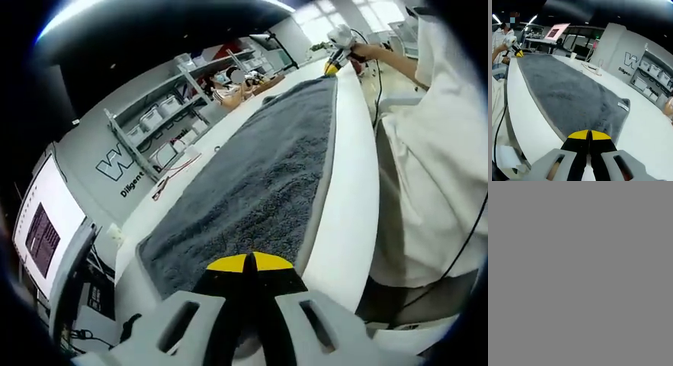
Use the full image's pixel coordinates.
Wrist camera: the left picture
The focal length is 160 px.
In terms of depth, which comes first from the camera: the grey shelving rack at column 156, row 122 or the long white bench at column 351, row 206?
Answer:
long white bench
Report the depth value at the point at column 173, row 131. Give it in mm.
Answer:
2682
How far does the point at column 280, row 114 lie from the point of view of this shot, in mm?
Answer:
375
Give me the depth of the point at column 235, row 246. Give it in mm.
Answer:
140
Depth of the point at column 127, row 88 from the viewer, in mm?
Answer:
1987
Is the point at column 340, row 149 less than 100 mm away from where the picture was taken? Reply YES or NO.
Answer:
NO
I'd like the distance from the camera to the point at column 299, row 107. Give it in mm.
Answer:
332
